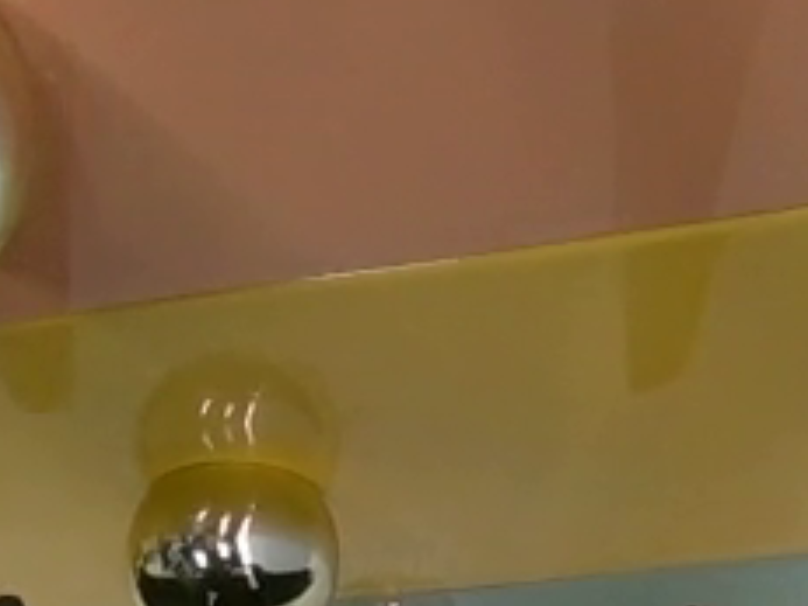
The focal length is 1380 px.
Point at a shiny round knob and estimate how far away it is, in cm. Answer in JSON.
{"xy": [236, 548], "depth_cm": 14.0}
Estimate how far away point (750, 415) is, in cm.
13.4
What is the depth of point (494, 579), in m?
0.18
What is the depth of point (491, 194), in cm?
10.2
